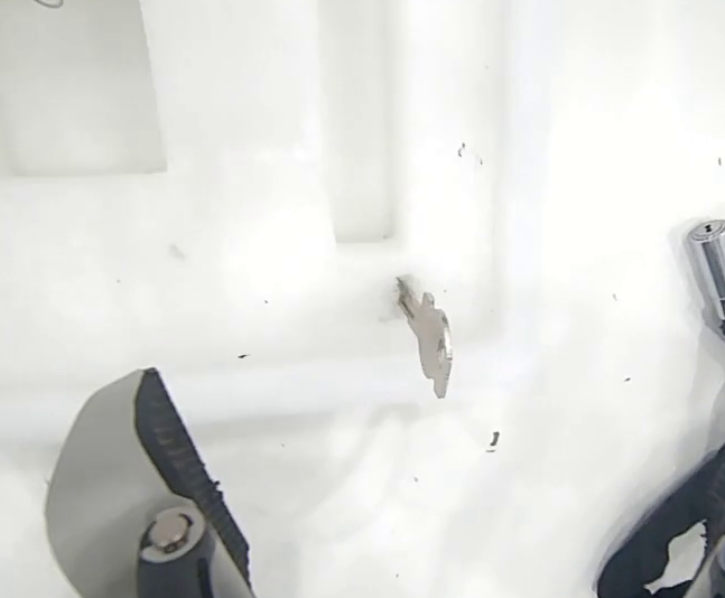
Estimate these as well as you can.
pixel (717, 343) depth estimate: 10.2 in
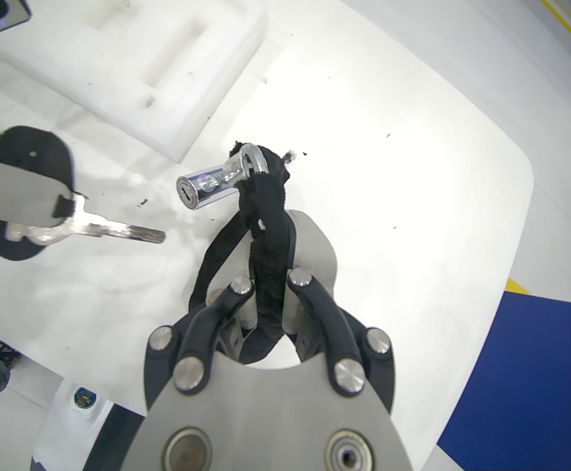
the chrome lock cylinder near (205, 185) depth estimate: 4.3 in
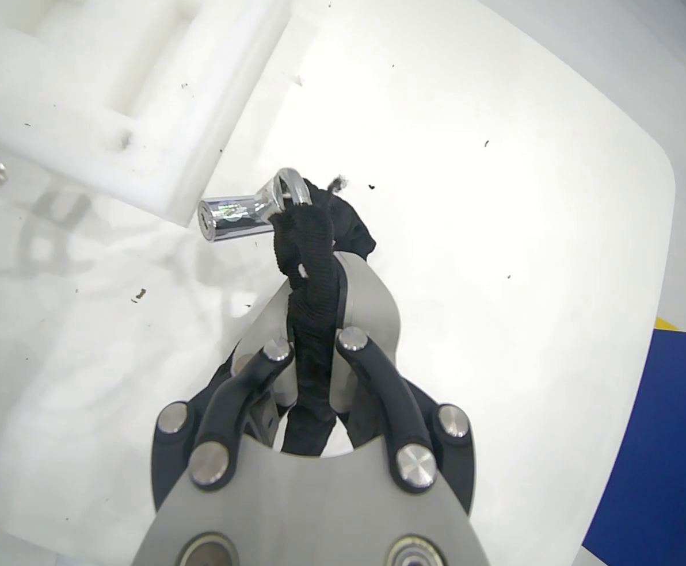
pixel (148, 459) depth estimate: 7.5 in
